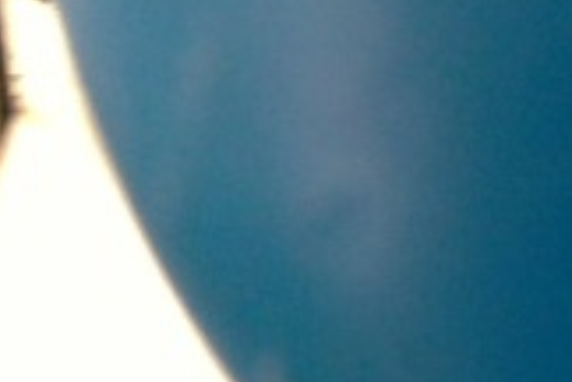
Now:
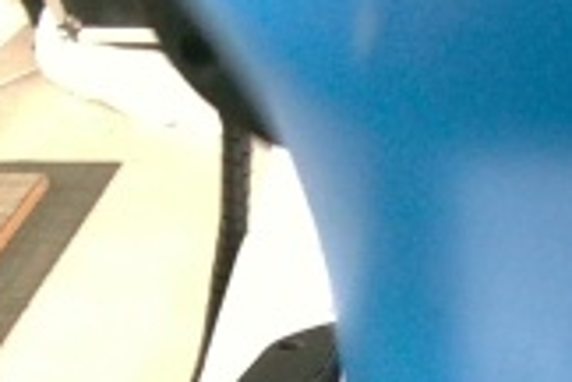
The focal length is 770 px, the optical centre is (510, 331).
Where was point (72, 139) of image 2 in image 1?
out of view
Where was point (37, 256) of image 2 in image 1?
out of view
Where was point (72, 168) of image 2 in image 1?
out of view
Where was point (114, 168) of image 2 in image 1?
out of view
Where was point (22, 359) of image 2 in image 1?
out of view
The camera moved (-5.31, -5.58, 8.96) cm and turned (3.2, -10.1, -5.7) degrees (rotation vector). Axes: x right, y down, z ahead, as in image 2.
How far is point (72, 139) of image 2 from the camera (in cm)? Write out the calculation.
Match in image 1: out of view, so can't triangulate
Estimated depth: about 190.0 cm
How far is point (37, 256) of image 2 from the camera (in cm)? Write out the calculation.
Match in image 1: out of view, so can't triangulate
Estimated depth: about 156.8 cm
